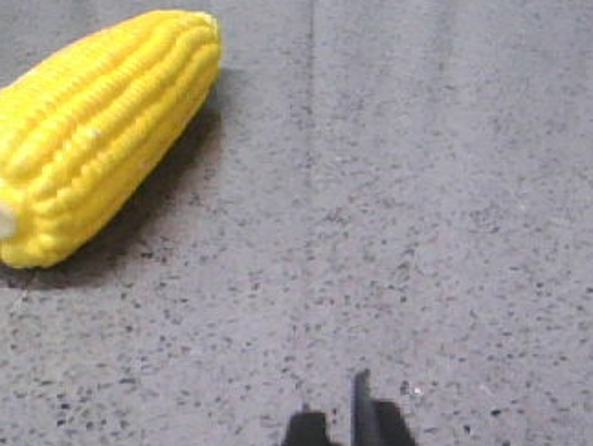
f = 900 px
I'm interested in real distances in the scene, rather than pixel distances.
Based on this photo, what's the distance between the point at <276, 215> and the point at <2, 44>?

Approximately 21.1cm.

Based on this photo, what's the distance between the point at <182, 367> and the point at <358, 48>?

Approximately 25.7cm.

Based on this photo, what's the distance between the point at <180, 182> and the point at <331, 118>?

Approximately 8.2cm.

Which is farther out, the point at <180, 182> or the point at <331, 118>?

The more distant is the point at <331, 118>.

Looking at this photo, is the point at <358, 48> farther from the camera than the point at <375, 272>? Answer yes or no.

Yes

Depth to the point at <2, 44>, please.

About 44.5cm.

What is the distance between the camera and the point at <182, 367>?

It's 23.8cm away.

